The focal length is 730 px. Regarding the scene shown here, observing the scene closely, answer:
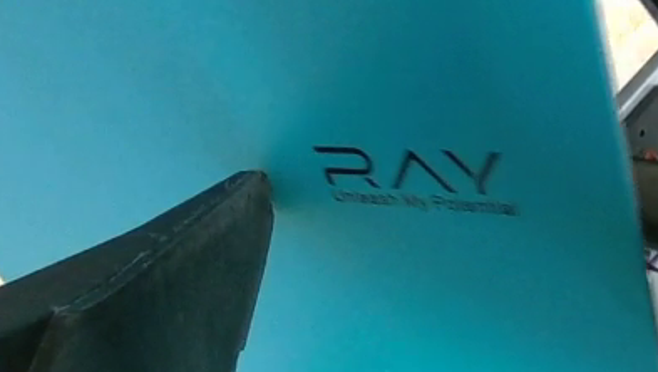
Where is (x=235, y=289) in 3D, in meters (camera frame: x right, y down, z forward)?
(-0.016, 0.018, 0.139)

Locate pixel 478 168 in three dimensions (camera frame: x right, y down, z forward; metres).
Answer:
(0.026, -0.003, 0.127)

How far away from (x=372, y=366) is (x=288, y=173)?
2.11 inches

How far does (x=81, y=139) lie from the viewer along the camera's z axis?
0.612 ft

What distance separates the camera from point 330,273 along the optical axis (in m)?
0.16

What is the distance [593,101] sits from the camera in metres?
0.11

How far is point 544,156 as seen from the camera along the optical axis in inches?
4.63

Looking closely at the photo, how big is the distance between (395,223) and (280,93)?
0.03 meters

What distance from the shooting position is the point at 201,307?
0.405ft

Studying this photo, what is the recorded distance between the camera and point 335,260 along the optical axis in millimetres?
161

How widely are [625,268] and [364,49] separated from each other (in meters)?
0.06

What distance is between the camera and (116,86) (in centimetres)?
16.6

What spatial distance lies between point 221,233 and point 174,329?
0.85 inches

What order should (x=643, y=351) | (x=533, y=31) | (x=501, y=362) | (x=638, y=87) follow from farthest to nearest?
(x=638, y=87) → (x=501, y=362) → (x=643, y=351) → (x=533, y=31)

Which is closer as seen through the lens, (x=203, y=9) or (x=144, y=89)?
(x=203, y=9)

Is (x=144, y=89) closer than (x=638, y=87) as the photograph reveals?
Yes

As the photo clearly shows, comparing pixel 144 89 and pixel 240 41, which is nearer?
pixel 240 41

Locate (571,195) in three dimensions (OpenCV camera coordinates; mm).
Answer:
(41, 2, 119)

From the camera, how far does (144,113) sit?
166mm

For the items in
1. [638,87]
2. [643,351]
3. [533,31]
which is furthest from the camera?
[638,87]

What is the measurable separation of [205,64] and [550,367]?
0.300ft

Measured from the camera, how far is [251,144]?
0.15 meters

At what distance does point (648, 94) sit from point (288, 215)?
0.44 meters
